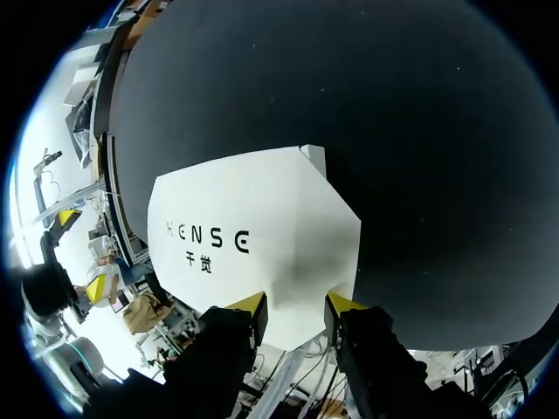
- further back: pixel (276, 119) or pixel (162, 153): pixel (162, 153)
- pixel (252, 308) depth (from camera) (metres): 0.089
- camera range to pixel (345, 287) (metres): 0.117
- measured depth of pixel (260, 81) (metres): 0.127
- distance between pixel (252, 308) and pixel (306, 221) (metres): 0.059
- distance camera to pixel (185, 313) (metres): 2.462
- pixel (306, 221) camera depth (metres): 0.109
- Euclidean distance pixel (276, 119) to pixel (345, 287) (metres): 0.141
